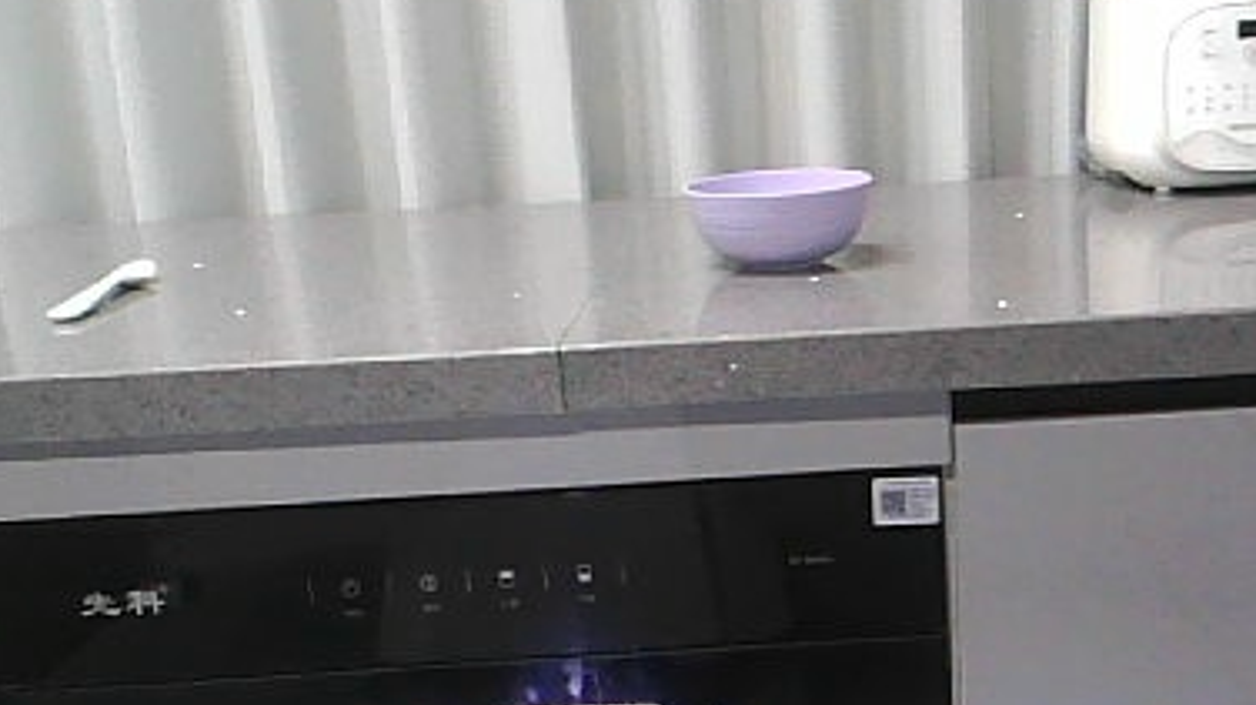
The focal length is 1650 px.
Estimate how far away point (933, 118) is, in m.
1.547
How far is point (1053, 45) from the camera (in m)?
1.539
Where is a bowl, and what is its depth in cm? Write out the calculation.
Location: (763, 218)
Edge pixels: (699, 225), (862, 210)
Span in pixels = √((862 - 699)² + (225 - 210)²) = 164 px
Real span ≈ 11.1 cm
Depth = focal length · real span / span in pixels = 1650 · 11.1 / 164 = 111.7 cm
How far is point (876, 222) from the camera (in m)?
1.326
